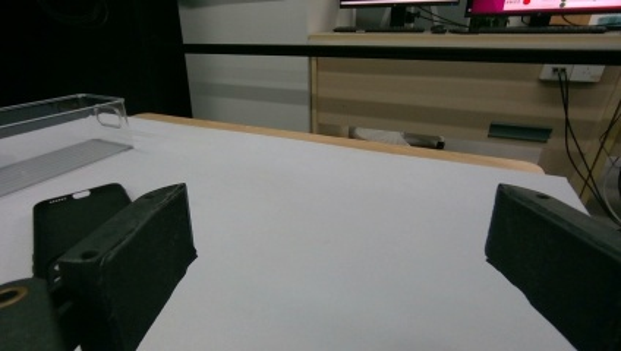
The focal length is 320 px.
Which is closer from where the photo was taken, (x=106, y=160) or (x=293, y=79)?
(x=106, y=160)

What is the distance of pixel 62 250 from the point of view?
256mm

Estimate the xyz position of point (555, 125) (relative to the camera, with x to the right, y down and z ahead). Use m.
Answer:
(0.954, -0.194, 1.225)

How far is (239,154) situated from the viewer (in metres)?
0.453

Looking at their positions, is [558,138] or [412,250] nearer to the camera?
[412,250]

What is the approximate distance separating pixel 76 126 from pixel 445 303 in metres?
0.455

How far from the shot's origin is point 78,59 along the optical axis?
1.199 m

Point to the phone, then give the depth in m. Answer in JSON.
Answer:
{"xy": [73, 220], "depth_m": 0.298}

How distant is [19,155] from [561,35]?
4.949 ft

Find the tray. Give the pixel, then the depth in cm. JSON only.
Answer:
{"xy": [59, 139], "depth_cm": 38.5}

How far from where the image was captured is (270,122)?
67.26 inches

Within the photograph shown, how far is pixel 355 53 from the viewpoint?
3.624 ft

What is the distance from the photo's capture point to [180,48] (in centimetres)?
140.6

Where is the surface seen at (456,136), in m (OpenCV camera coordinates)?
(0.646, -0.169, 1.402)

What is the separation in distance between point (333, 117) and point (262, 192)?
4.267 ft

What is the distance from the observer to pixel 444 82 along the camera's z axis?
52.25 inches

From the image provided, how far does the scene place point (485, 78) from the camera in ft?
4.130

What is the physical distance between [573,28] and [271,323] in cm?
163.3

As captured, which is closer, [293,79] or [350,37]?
[350,37]
